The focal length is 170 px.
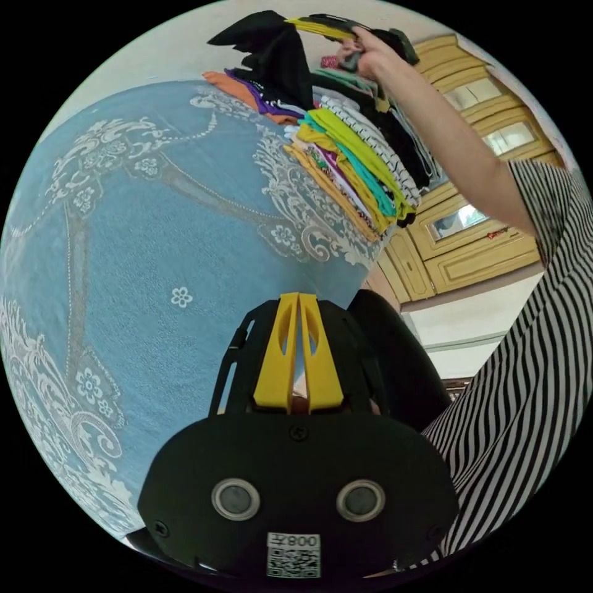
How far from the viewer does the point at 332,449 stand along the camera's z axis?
1.66 inches

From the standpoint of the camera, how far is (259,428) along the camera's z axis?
0.048 metres

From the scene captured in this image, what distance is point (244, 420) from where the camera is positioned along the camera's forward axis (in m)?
0.050

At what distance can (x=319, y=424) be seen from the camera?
4.9 cm

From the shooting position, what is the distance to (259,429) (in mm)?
48

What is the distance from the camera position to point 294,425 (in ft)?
0.161

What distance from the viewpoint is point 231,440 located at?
1.71 inches
